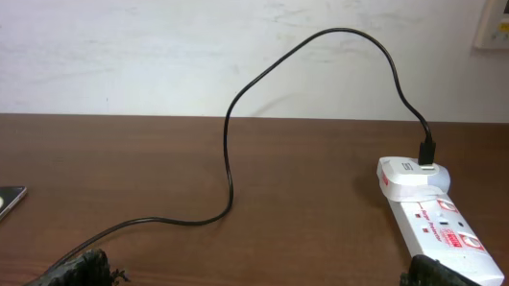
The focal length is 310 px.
How far ahead of the fingertips is the socket at (432, 212), measured along the gripper's pointing direction? A rough figure will do.
Answer:
206 millimetres
Along the gripper's forward direction, how far do the fingertips have left to the charger at (415, 180)? A rough figure will do.
Answer:
226 millimetres
quick check: the socket at (432, 212) left or right of the tool tip
Answer:
right
In the photo, does the charger at (415, 180) appear to the left of the hand?
Answer:
no
